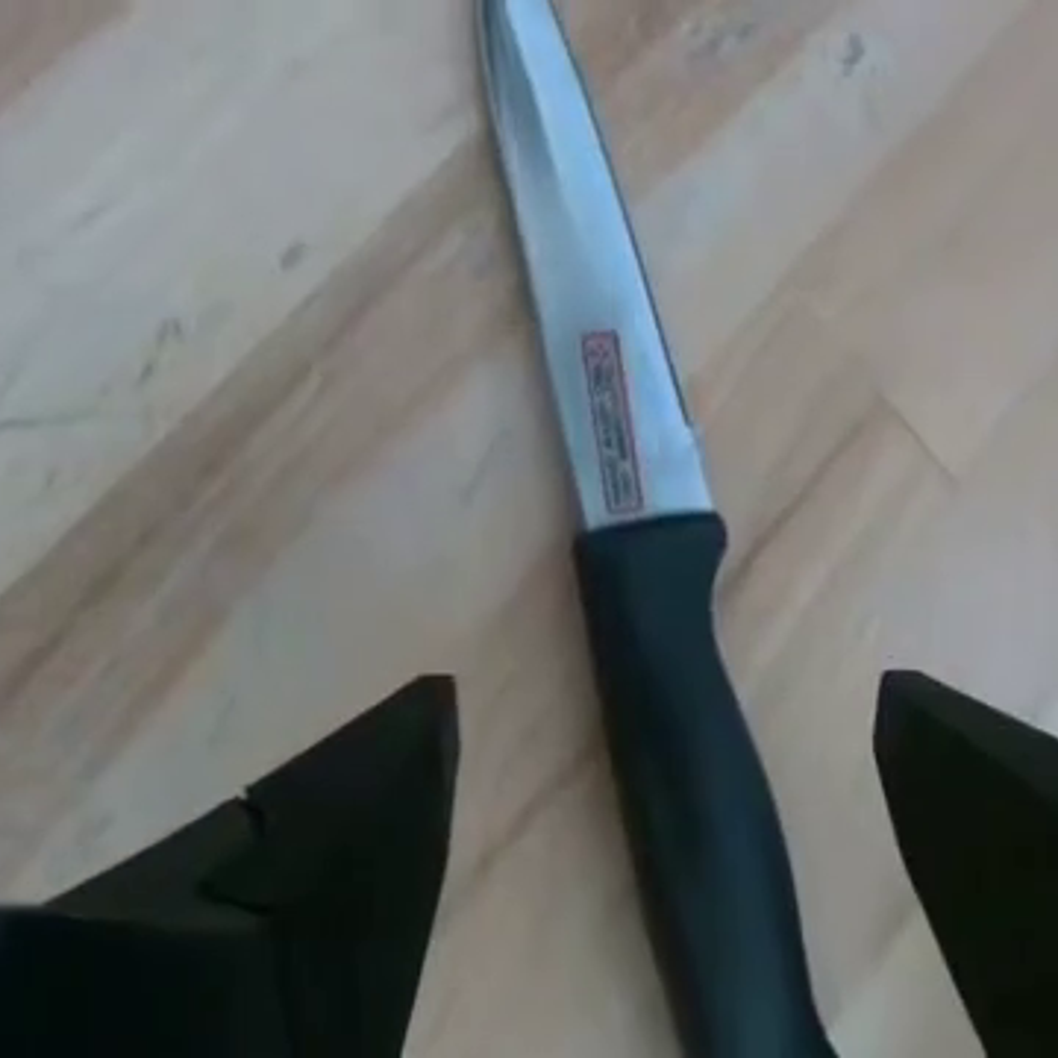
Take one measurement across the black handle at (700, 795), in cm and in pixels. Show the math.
Actual size ~ 2.1 cm
Opposite edges: (625, 811), (766, 782)
Size in pixels = sqrt((766 - 625)**2 + (811 - 782)**2) = 144 px
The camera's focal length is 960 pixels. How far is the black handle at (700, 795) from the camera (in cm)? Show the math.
Depth = focal length * actual size / size in pixels = 960 * 2.1 / 144 = 14.0 cm
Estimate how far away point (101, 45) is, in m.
0.11
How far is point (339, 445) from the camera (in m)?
0.12
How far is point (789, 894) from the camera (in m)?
0.14
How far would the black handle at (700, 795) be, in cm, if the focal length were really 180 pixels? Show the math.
Depth = focal length * actual size / size in pixels = 180 * 2.1 / 144 = 2.6 cm
